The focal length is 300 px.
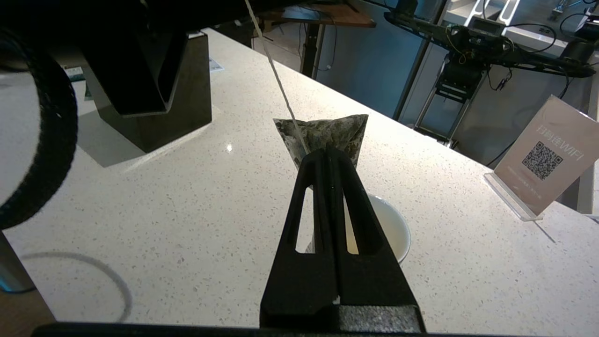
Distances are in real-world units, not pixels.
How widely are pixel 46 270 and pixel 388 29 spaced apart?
5.804 feet

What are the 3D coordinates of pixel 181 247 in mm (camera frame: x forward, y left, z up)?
(352, 136, -91)

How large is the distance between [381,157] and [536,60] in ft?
3.43

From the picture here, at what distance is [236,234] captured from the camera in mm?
375

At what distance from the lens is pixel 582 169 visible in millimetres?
397

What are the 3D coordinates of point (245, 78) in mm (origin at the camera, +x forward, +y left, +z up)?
(678, 119, 203)

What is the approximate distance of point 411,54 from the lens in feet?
5.45

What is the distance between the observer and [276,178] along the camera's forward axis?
455mm

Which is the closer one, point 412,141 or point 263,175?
point 263,175

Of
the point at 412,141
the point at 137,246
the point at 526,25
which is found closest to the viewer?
the point at 137,246

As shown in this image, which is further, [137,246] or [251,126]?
[251,126]

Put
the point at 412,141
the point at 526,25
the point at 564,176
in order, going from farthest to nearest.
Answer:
the point at 526,25 > the point at 412,141 > the point at 564,176

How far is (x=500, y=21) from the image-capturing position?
116.4 centimetres

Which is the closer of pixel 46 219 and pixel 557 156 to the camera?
pixel 46 219

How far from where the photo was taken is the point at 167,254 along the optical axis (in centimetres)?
34.3

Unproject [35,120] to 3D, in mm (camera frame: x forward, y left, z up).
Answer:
(472, 409, 76)

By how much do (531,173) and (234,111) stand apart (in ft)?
1.67

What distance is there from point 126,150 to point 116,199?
9.4cm

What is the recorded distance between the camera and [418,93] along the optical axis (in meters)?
1.78

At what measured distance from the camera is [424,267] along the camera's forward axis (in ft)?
1.24

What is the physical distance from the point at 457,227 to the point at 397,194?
95mm

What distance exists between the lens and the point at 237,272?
339 mm

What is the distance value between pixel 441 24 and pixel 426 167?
4.375 feet
